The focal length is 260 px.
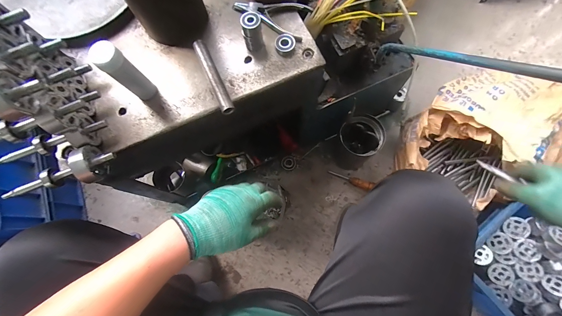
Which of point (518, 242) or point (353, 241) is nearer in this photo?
point (353, 241)

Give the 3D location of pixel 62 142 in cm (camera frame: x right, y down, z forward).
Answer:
(-32.8, -2.4, 38.8)

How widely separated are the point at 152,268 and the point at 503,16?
1349mm

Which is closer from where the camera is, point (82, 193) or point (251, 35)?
point (251, 35)

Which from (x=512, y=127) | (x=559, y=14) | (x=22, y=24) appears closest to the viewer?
(x=22, y=24)

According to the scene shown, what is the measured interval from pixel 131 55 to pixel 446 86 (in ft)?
2.507

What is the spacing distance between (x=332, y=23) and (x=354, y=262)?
0.478m

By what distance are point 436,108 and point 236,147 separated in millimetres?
578

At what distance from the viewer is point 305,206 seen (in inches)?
31.73

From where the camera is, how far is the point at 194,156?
0.767m

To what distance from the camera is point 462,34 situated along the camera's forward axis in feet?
3.156

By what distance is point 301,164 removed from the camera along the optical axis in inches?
32.60

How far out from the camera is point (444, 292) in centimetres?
31.8

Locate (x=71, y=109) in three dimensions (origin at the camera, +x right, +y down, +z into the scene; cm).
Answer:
(-28.6, -6.6, 35.4)

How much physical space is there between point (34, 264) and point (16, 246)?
4.1cm

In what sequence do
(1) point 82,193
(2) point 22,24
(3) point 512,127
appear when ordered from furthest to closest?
(1) point 82,193 > (3) point 512,127 > (2) point 22,24

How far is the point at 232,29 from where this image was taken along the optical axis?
0.461 metres

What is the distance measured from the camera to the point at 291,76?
433mm

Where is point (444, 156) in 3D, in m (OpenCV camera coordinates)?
(0.498, -0.006, 0.786)

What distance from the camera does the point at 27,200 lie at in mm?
644

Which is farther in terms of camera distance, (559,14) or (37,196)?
(559,14)

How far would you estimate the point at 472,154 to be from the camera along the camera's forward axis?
774 millimetres

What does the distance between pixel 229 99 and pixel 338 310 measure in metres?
0.349
